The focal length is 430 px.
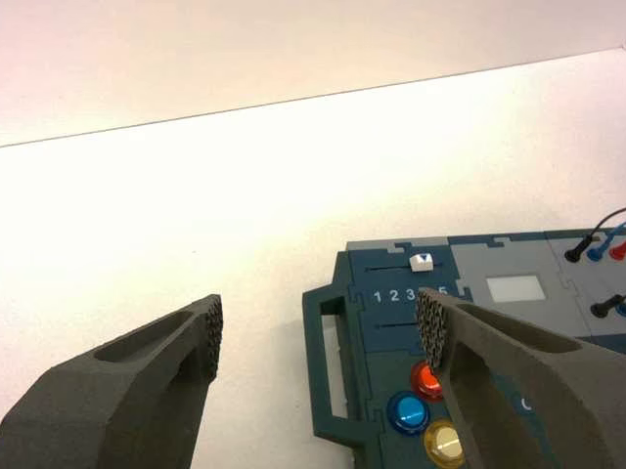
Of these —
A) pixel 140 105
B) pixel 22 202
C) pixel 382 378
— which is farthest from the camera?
pixel 140 105

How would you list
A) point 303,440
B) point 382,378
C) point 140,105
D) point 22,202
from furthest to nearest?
point 140,105
point 22,202
point 303,440
point 382,378

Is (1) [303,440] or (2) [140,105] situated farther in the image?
(2) [140,105]

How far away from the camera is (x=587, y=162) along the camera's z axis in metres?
0.607

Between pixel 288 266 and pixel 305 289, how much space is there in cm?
3.6

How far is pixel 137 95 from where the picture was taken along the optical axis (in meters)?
0.565

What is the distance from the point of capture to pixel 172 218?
51.6cm

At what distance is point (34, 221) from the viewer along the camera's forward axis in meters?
0.501

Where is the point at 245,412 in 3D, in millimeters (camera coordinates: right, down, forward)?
(-65, 171, 400)

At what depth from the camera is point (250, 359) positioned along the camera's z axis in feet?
1.404

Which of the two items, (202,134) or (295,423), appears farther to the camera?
(202,134)

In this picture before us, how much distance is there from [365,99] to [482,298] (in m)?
0.386

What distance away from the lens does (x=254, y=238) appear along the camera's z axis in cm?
50.6

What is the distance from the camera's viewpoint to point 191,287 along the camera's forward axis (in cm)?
46.7

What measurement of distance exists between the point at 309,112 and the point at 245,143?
0.366ft

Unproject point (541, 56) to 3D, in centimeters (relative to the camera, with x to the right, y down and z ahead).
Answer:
(38.4, -30.2, 73.0)

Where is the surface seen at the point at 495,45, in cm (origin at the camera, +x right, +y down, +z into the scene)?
(28.8, -30.0, 68.3)

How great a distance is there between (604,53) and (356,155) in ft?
1.704

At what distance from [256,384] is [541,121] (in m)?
0.560

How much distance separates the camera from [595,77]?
71.6 cm

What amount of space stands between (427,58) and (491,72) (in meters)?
0.124

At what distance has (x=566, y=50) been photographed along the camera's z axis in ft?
2.422
